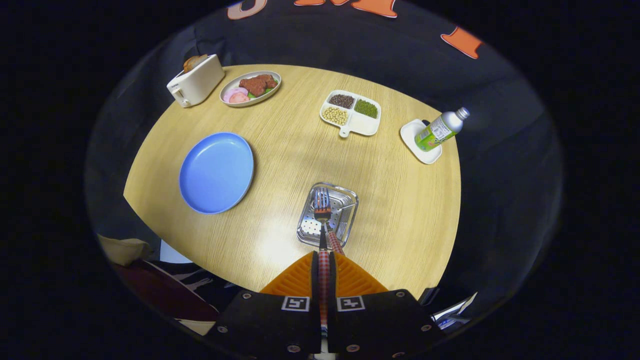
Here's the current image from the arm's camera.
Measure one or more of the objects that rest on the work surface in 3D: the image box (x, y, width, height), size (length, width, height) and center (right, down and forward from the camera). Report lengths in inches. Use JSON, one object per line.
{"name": "blue plate", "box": [179, 132, 75, 82], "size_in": [8.2, 8.1, 0.8], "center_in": [-9.6, -1.0, 12.2]}

